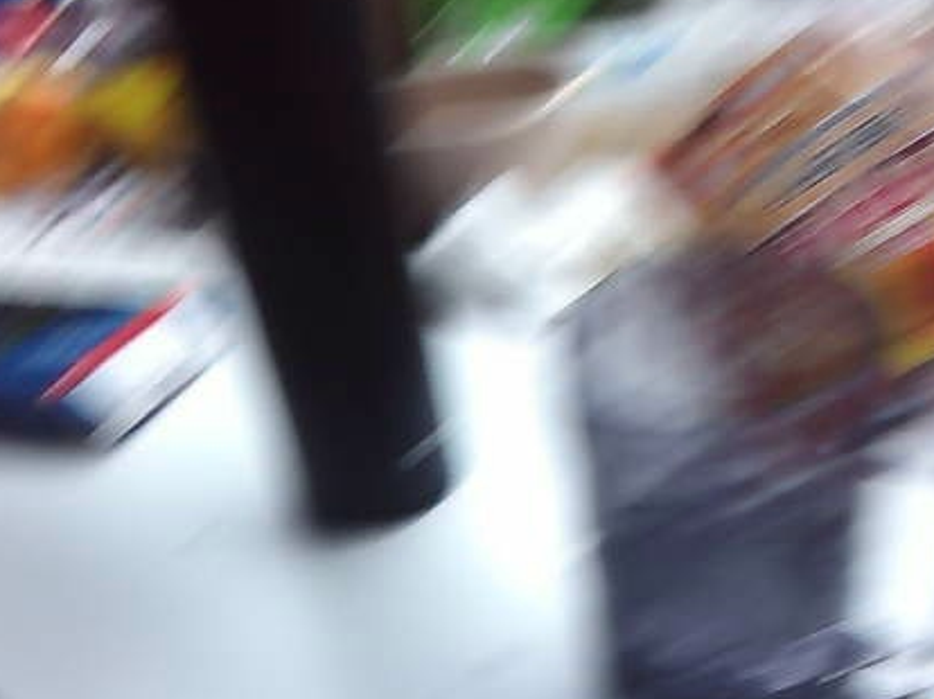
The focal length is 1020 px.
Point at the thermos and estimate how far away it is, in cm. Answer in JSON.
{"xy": [312, 242], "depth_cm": 29.6}
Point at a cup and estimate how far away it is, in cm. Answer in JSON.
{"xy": [738, 490], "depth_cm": 21.1}
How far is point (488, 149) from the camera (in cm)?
49.9
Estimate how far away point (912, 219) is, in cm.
34.9
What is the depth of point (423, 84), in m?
0.582
